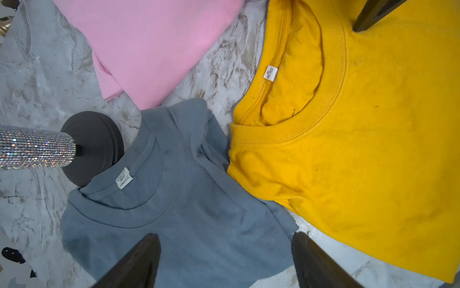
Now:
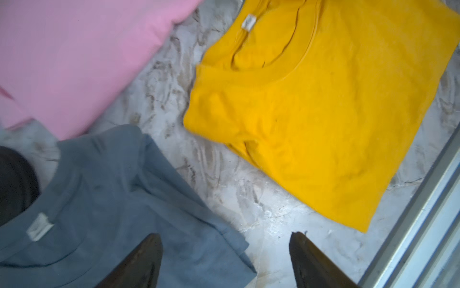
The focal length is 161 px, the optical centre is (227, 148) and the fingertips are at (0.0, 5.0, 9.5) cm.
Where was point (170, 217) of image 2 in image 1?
[225, 186]
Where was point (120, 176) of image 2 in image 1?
[190, 142]
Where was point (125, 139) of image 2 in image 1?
[195, 111]
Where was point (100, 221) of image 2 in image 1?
[168, 181]
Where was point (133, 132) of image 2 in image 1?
[201, 105]
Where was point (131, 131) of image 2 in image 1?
[199, 104]
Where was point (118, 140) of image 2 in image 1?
[189, 111]
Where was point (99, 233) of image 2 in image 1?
[166, 191]
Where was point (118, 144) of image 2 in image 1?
[189, 115]
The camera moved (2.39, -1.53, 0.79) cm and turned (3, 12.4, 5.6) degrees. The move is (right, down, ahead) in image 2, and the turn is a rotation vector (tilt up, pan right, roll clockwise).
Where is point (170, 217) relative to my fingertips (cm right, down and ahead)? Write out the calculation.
In image 1: (225, 186)
Lens distortion: small
Without the rotation = (225, 186) rotated by (-3, -12.4, -5.6) degrees = (194, 198)
Shift in x = 194 - 170 = 24 px
Pixels from centre = 194 - 227 = -33 px
Depth = (focal length · move right - pixels from centre · move ahead) / shift = (161 · 2.39 - (-33) · 0.79) / 24 = (384.79 - (-26.07)) / 24 = 410.86 / 24 = 17.1 cm
Right of the camera ≈ -6.0 cm
Down from the camera ≈ 6.9 cm
From the fingertips = (right, down, depth) - fingertips = (-6.0, 6.9, 17.1) - (0.0, 5.0, 9.5) = (-6.0, 1.9, 7.6) cm
Is that point where the fingertips would close? no
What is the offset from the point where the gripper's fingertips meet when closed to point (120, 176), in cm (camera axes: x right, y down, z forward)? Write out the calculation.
In image 1: (190, 142)
Lens distortion: small
Without the rotation = (190, 142) rotated by (-3, -12.4, -5.6) degrees = (151, 156)
Shift in x = 151 - 120 = 31 px
Pixels from centre = 151 - 227 = -76 px
Depth = (focal length · move right - pixels from centre · move ahead) / shift = (161 · 2.39 - (-76) · 0.79) / 31 = (384.79 - (-60.04)) / 31 = 444.83 / 31 = 14.3 cm
Right of the camera ≈ -9.5 cm
Down from the camera ≈ 2.3 cm
From the fingertips = (right, down, depth) - fingertips = (-9.5, 2.3, 14.3) - (0.0, 5.0, 9.5) = (-9.5, -2.7, 4.8) cm
Is that point where the fingertips would close? no
